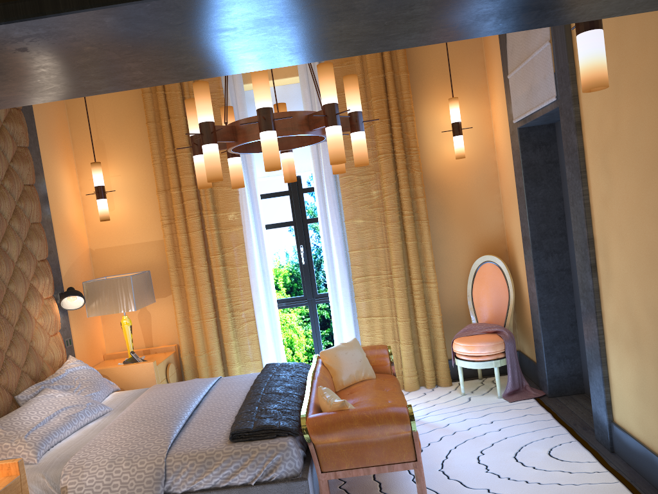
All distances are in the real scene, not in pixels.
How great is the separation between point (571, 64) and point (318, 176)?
7.99ft

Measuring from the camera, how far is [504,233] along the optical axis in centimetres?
530

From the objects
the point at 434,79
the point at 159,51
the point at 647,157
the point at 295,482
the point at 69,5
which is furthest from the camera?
the point at 434,79

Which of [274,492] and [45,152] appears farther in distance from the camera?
[45,152]

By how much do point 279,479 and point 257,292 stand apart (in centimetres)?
242

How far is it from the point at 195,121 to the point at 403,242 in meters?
2.42

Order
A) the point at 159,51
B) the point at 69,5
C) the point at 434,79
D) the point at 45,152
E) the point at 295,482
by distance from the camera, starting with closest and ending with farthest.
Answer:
the point at 69,5, the point at 159,51, the point at 295,482, the point at 45,152, the point at 434,79

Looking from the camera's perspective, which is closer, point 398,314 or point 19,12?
point 19,12

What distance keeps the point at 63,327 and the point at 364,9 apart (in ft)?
13.8

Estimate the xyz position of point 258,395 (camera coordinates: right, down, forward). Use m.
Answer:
(-0.45, 0.87, 3.64)

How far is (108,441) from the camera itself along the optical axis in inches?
129

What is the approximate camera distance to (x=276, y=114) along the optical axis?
3.11m

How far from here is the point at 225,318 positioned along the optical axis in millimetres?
5204

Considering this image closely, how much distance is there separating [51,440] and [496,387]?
3.50 m

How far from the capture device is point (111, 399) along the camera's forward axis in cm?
437

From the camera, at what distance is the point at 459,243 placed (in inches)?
209

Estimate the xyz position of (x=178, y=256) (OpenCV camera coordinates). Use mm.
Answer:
(-1389, -19, 5253)

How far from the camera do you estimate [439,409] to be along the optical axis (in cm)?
464

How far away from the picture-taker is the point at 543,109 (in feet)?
12.6

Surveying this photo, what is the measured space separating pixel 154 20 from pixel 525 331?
461 cm

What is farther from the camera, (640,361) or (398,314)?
(398,314)

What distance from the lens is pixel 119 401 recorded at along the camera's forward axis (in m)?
4.26

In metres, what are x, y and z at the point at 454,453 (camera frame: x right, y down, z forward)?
(0.84, 1.29, 3.79)
